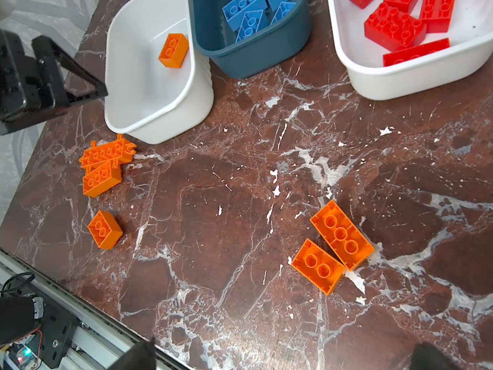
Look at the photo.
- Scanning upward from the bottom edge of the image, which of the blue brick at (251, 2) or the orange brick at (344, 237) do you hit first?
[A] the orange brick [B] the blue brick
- A
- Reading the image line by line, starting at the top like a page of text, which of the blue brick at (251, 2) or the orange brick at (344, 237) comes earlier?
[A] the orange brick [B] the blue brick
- B
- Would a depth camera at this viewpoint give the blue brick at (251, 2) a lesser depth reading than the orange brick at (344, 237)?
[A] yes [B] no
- B
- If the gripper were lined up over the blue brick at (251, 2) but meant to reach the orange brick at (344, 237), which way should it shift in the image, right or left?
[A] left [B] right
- B
